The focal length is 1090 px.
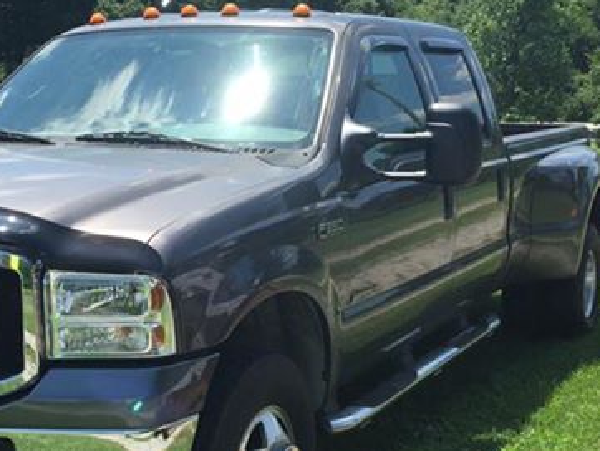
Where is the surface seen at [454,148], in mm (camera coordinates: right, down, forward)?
(596, -297, 4309)

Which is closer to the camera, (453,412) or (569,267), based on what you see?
(453,412)

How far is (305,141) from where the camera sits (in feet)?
14.4

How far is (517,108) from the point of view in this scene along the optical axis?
2362 inches

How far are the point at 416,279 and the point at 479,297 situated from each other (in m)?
1.30

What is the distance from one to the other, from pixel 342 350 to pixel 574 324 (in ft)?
12.1

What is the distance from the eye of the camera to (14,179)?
360 cm

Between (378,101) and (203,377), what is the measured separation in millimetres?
2073

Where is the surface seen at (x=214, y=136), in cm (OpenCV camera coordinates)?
(-35, -36, 444)

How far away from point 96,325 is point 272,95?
175cm

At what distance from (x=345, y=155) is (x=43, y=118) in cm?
138

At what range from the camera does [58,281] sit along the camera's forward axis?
3120mm

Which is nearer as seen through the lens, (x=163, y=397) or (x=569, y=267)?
(x=163, y=397)

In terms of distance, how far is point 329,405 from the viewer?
435 centimetres

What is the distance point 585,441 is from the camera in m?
5.47

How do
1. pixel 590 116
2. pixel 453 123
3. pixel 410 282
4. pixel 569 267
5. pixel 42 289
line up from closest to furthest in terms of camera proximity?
pixel 42 289 < pixel 453 123 < pixel 410 282 < pixel 569 267 < pixel 590 116

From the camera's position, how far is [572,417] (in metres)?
5.88

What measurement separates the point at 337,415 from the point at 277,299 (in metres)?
0.62

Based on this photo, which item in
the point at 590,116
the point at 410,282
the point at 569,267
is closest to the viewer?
the point at 410,282

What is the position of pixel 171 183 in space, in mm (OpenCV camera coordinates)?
(-443, -146, 3722)

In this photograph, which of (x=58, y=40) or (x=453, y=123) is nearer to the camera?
(x=453, y=123)

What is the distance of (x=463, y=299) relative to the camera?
5.96 metres

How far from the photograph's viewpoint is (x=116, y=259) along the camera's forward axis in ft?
10.3
